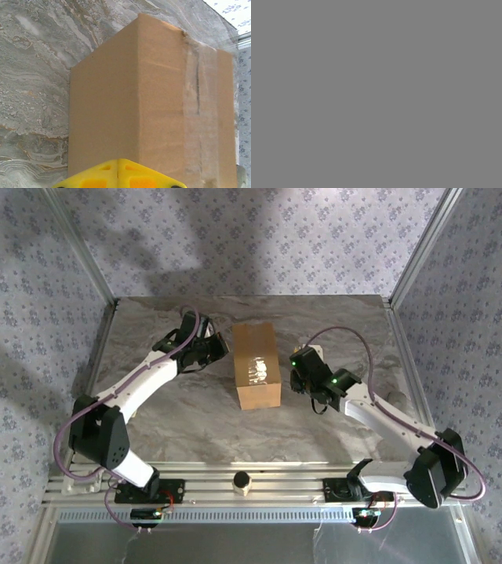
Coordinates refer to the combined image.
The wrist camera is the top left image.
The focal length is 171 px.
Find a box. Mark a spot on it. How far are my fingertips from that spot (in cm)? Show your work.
Where the fingertips would meet: at (116, 168), depth ≈ 9.3 cm
Box: at (147, 109), depth ≈ 12.3 cm
Ahead = object depth − fingertip depth = 12.3 − 9.3 = 3.0 cm
Right of the fingertips ≈ 2.2 cm
Down from the fingertips ≈ -3.2 cm
Total distance = √(ahead² + right² + down²) = √(3.0² + 2.2² + (-3.2)²) = 4.9 cm
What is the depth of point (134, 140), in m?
0.124
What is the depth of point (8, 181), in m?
0.206
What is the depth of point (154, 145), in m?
0.124
